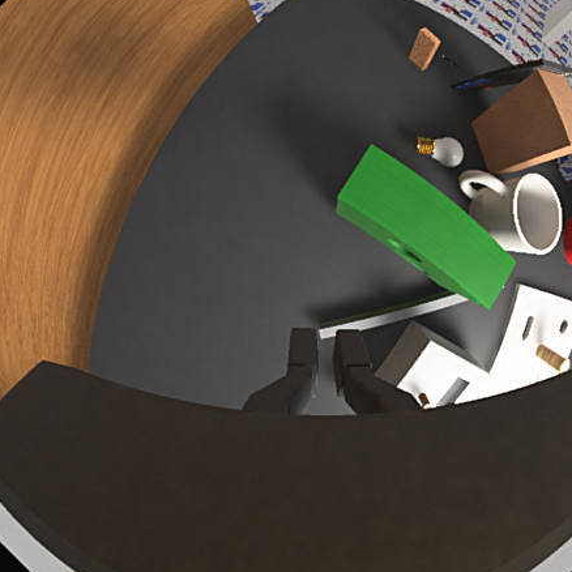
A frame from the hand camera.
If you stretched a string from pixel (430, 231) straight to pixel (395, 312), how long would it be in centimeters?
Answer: 10.4
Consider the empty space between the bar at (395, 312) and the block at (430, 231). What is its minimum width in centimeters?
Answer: 0.8
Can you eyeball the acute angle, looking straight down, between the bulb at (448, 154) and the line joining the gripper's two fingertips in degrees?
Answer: 3
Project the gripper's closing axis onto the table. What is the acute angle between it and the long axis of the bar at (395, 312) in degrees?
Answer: 18
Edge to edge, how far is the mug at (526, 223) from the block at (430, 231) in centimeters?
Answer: 2.6
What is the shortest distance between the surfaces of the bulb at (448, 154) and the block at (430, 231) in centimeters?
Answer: 5.2
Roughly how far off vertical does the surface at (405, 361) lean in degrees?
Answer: 0
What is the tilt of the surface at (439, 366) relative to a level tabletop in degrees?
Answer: 0
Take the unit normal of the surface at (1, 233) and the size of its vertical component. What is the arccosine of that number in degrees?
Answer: 90
